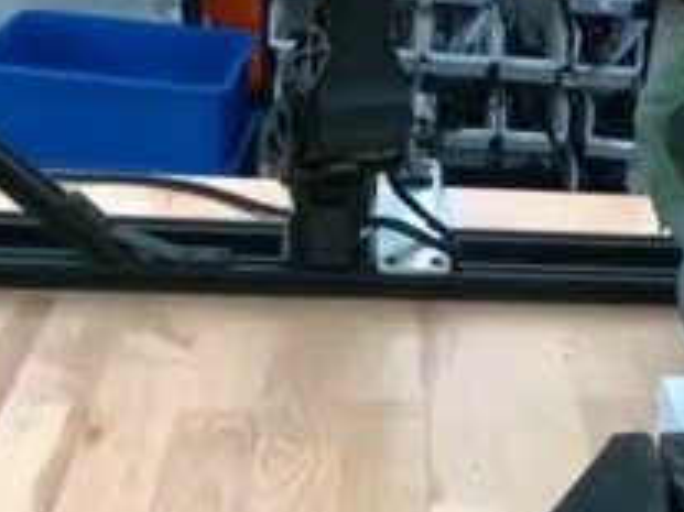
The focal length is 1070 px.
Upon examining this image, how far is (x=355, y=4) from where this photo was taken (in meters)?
0.648

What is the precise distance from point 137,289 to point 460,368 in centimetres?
22.6

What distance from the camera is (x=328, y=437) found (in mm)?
613

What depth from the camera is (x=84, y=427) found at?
62.0 centimetres

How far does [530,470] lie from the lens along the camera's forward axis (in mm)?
585

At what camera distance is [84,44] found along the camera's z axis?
2626 mm

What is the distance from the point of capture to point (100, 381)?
2.159 feet

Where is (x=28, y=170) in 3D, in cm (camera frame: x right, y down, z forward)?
(-19.0, -5.3, 71.8)

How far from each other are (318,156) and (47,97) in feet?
5.771

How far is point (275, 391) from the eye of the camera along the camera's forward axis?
25.66 inches

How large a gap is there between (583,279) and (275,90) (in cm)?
24.5

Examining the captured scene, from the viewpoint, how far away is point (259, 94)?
254.7 centimetres

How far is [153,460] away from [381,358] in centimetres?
15.8

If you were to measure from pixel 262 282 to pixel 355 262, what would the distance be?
6.3cm

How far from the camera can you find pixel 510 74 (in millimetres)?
2350

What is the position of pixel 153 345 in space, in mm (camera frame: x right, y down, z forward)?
(-112, 56, 694)

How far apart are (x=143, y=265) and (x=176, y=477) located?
0.199 metres

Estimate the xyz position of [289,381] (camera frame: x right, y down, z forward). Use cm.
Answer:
(-2.9, 7.6, 65.8)
